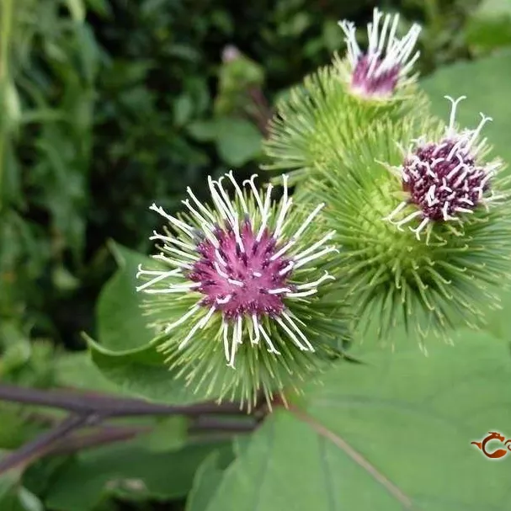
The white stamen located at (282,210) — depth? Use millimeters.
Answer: 157 millimeters.
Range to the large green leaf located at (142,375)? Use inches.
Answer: 6.9 inches.
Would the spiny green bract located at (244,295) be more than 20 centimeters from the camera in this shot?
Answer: No.
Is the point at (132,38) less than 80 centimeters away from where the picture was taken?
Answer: Yes.
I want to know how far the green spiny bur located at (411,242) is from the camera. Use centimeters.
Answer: 16.4 centimeters.
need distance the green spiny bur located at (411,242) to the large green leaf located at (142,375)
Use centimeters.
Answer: 4.8 centimeters.
